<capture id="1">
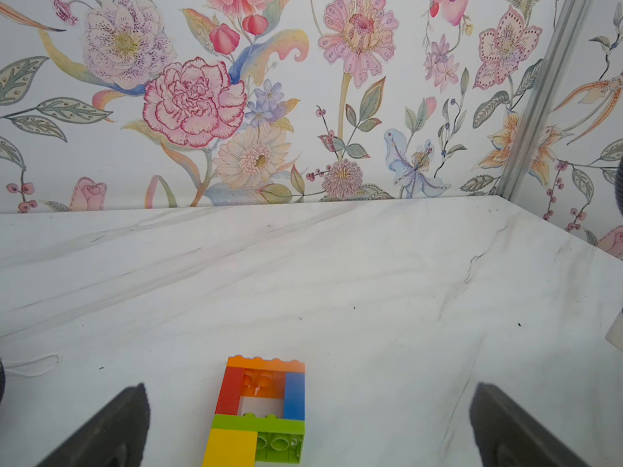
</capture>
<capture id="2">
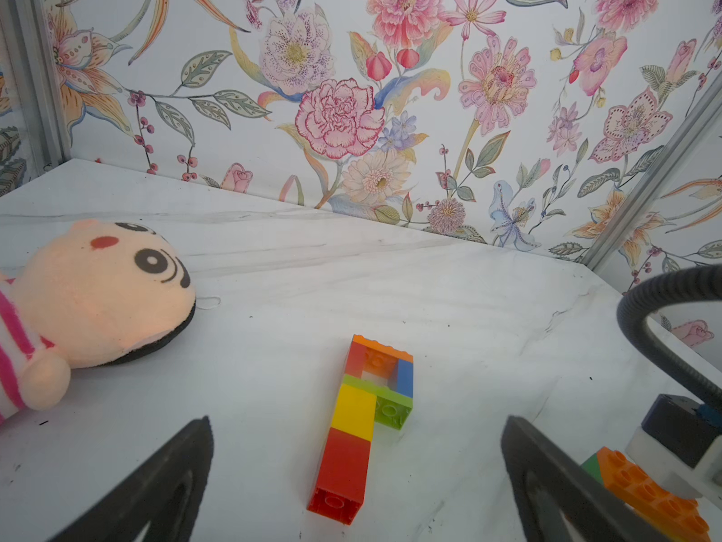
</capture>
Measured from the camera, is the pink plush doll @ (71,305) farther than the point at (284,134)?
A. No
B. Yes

A

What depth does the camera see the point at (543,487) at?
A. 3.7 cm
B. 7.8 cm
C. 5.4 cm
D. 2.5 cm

B

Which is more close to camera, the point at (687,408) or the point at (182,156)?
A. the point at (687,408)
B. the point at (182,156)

A

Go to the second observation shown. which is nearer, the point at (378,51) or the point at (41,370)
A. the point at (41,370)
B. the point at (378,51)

A

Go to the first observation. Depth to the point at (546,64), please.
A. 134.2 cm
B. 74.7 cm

B

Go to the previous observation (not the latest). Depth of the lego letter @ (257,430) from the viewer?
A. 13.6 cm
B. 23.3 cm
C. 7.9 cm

B

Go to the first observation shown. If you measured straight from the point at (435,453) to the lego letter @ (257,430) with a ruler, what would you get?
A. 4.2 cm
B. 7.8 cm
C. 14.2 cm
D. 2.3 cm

C

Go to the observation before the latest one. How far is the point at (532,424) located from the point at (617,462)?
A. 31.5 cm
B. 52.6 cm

A

